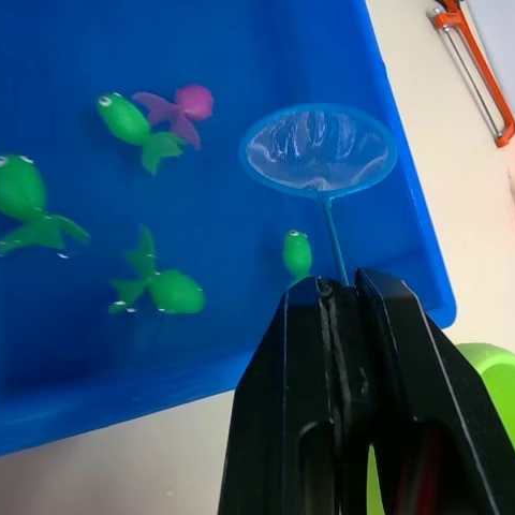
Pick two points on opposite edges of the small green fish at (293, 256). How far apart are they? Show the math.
Real span ≈ 1.4 cm
Edge pixels: (283, 256), (311, 256)
Span in pixels = 311 - 283 = 28 px
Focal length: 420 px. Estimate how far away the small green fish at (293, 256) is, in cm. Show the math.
Distance from the camera = focal length × real span / span in pixels = 420 × 1.4 / 28 = 21.0 cm
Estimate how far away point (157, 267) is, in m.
0.181
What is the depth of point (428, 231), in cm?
20.8
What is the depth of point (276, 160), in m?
0.199
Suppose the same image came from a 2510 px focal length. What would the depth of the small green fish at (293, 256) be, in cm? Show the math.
Distance from the camera = focal length × real span / span in pixels = 2510 × 1.4 / 28 = 125.5 cm
